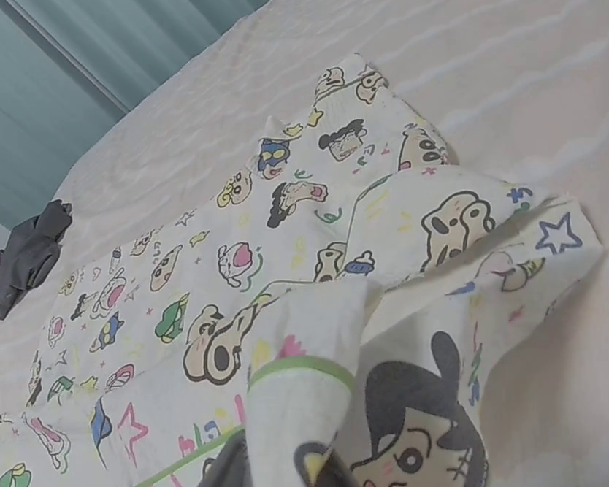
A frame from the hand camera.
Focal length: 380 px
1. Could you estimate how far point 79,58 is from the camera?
Around 1468 mm.
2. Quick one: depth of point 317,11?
Around 653 mm.
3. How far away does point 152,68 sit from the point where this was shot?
Roughly 1543 mm.
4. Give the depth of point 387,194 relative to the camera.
Its depth is about 226 mm.
